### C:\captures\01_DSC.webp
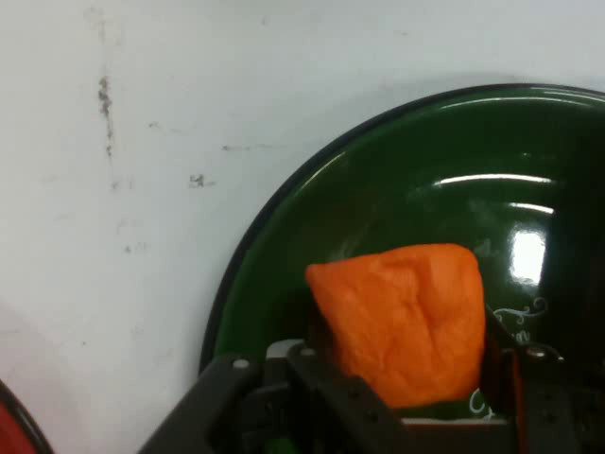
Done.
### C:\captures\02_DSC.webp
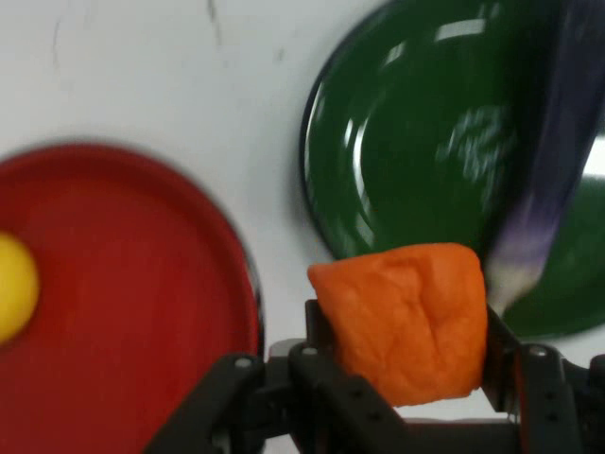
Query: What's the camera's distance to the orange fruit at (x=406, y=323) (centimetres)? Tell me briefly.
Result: The depth is 15.2cm.
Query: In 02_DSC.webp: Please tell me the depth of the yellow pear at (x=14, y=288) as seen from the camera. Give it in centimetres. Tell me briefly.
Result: 34.1cm, roughly.
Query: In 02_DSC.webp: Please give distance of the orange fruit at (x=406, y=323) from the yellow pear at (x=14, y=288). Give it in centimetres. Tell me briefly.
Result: 27.4cm or so.
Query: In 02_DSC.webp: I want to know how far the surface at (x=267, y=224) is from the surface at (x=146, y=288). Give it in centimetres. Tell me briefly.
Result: I get 8.4cm.
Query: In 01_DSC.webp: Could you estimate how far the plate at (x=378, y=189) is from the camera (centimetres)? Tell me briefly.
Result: It's about 21.9cm away.
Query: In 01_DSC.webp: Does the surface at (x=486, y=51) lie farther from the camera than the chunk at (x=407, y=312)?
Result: Yes.
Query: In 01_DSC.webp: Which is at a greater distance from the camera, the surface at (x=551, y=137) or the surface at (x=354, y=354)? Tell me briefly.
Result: The more distant is the surface at (x=551, y=137).
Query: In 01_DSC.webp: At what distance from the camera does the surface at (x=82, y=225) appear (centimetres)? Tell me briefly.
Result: Its depth is about 24.2cm.
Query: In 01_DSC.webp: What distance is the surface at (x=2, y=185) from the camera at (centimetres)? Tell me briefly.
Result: 24.9cm from the camera.
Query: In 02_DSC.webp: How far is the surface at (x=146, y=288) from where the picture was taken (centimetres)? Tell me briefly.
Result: The camera is 35.6cm from the surface at (x=146, y=288).
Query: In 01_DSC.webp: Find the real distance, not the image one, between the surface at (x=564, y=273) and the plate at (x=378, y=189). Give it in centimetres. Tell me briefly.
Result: Close to 7.5cm.
